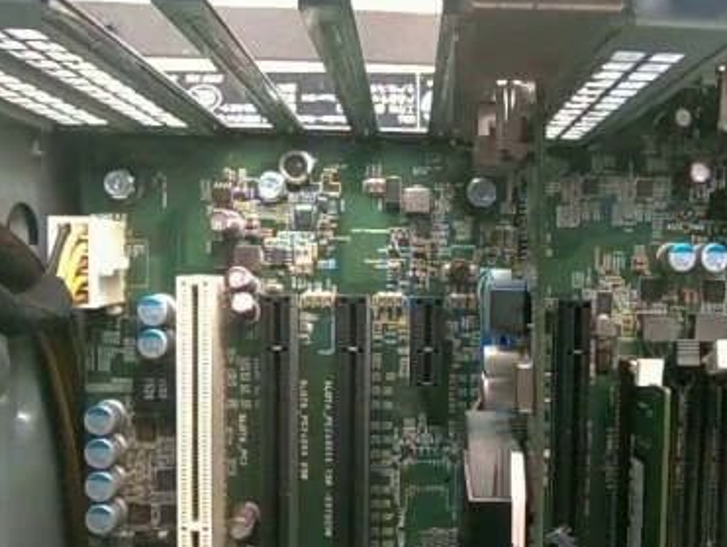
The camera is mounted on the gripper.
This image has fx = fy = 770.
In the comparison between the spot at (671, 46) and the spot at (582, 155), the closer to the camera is the spot at (671, 46).
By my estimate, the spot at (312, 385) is two hundred twenty millimetres from the camera.
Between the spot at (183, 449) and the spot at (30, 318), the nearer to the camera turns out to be the spot at (30, 318).
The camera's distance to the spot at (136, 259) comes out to two hundred twenty-four millimetres.
